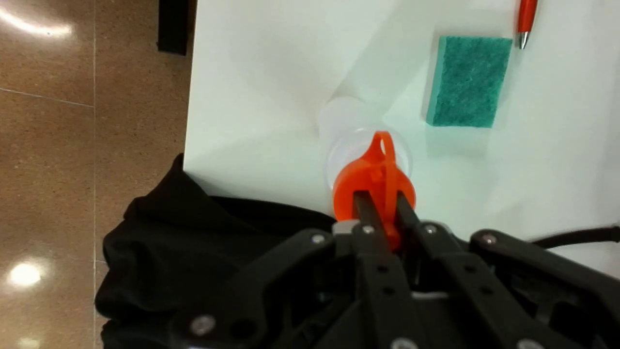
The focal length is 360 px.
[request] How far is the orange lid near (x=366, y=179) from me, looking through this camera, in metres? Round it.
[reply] Close to 0.17 m.
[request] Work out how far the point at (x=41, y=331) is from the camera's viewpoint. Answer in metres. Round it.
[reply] It's 1.33 m away.
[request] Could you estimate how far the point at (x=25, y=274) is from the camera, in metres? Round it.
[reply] Maybe 1.25 m.
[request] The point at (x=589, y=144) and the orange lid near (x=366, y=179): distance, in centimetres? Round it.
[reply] approx 33 cm
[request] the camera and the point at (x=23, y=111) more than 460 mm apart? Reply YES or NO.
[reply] YES
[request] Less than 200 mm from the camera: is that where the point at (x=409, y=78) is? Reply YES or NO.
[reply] NO
